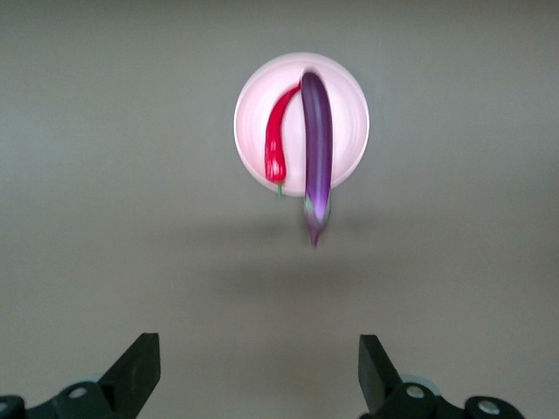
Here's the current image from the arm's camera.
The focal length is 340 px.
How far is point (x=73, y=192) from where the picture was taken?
From the viewpoint of this photo, point (x=73, y=192) is 549 mm away.
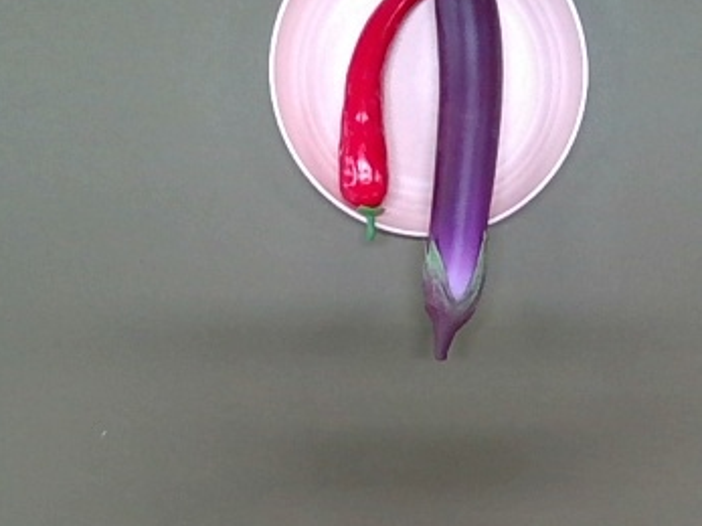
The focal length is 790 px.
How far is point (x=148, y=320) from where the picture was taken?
From the viewpoint of this photo, point (x=148, y=320) is 558 mm away.
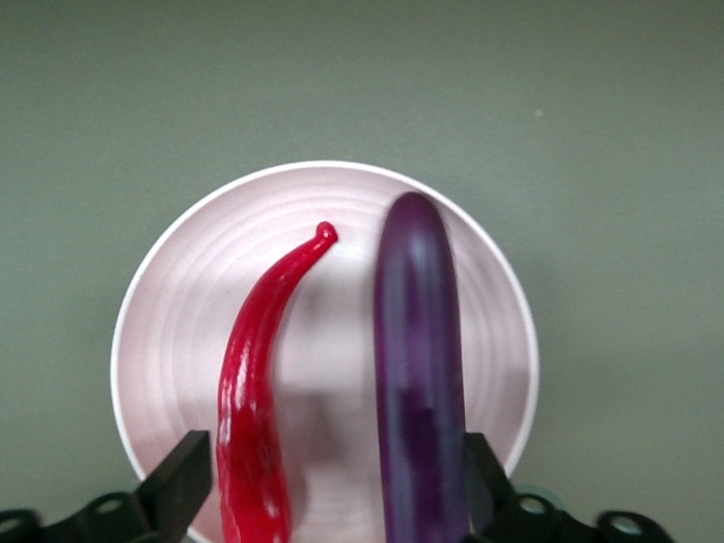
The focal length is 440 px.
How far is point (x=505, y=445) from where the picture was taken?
From the viewpoint of this photo, point (x=505, y=445) is 212 mm away.
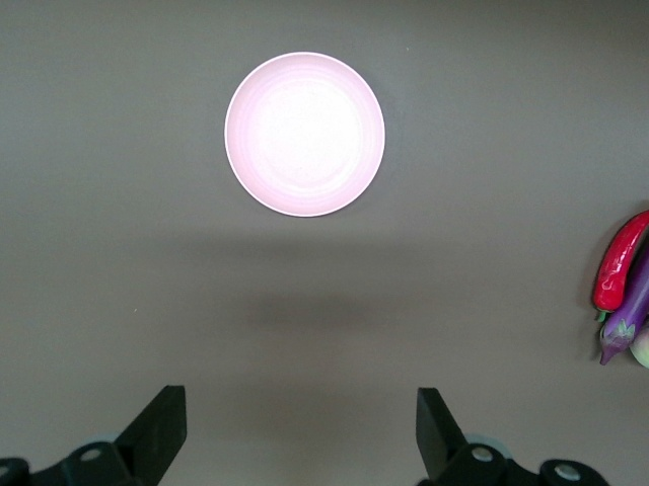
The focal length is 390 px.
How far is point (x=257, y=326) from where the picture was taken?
From the viewpoint of this photo, point (x=257, y=326) is 550 mm away.
